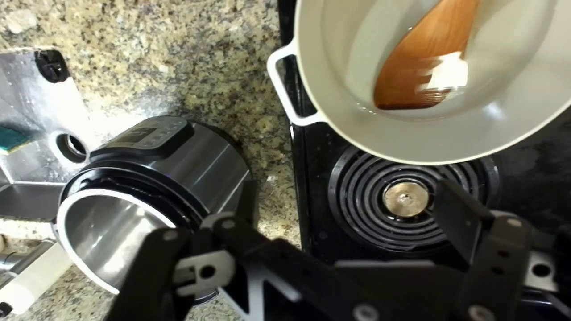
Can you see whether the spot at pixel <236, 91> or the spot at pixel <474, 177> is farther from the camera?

The spot at pixel <236, 91>

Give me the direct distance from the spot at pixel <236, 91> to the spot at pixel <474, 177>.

~14.3 inches

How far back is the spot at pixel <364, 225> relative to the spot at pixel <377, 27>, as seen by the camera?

~5.7 inches

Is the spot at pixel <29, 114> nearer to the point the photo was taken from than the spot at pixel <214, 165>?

No

